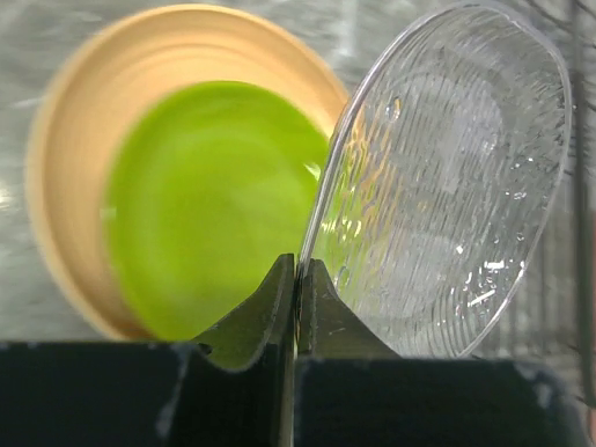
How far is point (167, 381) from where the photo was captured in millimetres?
34

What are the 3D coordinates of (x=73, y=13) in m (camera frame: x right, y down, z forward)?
(-0.115, -0.108, 0.234)

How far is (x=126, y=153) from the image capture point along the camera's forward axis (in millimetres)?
211

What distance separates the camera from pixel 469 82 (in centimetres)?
17.3

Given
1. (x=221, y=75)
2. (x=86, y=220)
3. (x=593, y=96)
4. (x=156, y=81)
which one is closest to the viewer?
(x=86, y=220)

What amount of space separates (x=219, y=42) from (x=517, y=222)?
7.45 inches

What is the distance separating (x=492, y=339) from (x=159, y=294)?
32.4 centimetres

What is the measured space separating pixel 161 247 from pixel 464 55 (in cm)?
16.6

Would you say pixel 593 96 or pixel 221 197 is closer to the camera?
pixel 221 197

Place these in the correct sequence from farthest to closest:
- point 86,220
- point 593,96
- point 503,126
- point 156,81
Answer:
point 593,96 > point 156,81 > point 86,220 > point 503,126

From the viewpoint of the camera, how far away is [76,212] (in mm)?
217

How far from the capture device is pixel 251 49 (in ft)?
0.891

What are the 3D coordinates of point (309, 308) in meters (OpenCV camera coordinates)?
(0.003, 0.018, 0.099)

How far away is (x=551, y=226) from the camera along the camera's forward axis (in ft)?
1.616

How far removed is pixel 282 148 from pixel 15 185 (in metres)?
0.139

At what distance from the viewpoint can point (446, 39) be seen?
0.158 metres

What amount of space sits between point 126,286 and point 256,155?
105 millimetres

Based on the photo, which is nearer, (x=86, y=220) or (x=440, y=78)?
(x=440, y=78)

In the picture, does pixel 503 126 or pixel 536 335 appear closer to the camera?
pixel 503 126

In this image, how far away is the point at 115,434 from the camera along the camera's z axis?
31 mm

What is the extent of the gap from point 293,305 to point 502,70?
135mm

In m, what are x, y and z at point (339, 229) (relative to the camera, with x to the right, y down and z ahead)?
(0.015, 0.002, 0.165)

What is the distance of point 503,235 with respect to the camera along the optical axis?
0.203m
